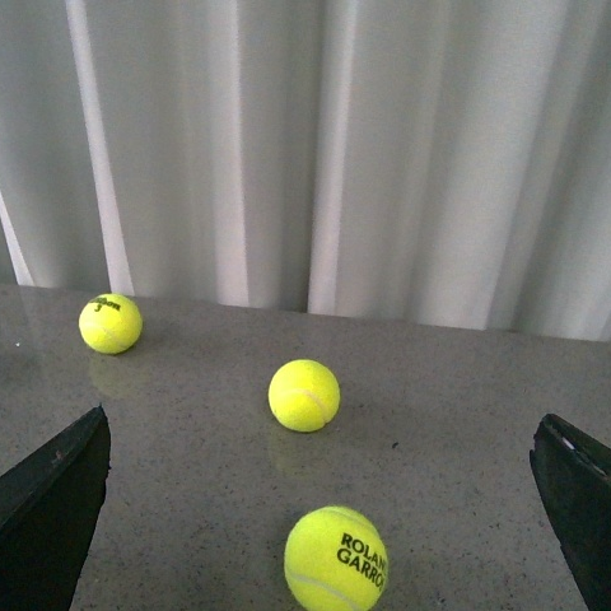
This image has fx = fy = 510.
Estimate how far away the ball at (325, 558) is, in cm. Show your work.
True span: about 6.4 cm
Edge pixels: (284, 558), (387, 558)
Apparent span = 387 - 284 = 103 px
Distance = focal length * true span / apparent span = 510 * 6.4 / 103 = 31.7 cm
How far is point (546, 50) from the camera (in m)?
0.482
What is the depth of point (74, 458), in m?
0.083
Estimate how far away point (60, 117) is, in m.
0.611
